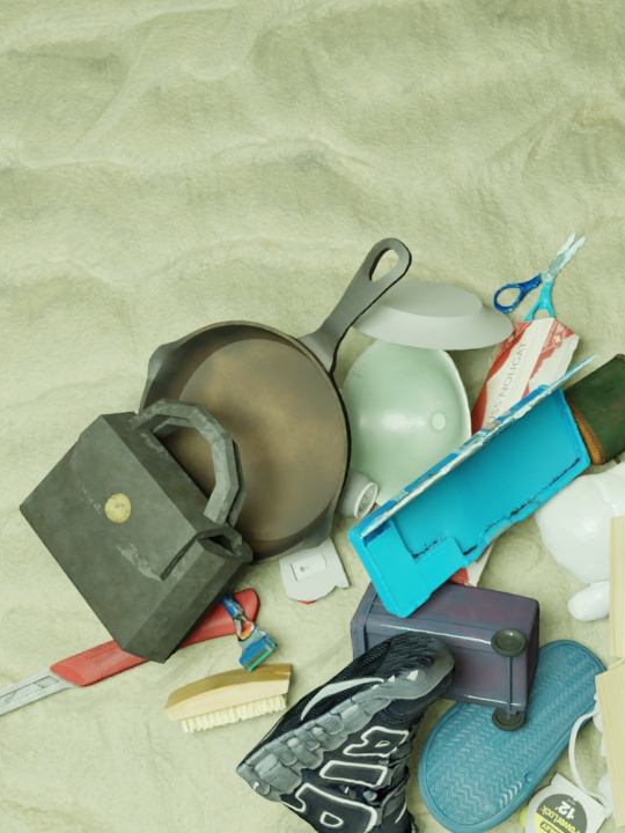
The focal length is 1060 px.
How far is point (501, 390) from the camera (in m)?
1.01
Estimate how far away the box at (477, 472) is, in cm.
92.0
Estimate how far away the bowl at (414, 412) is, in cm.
103.7
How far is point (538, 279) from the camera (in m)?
1.11
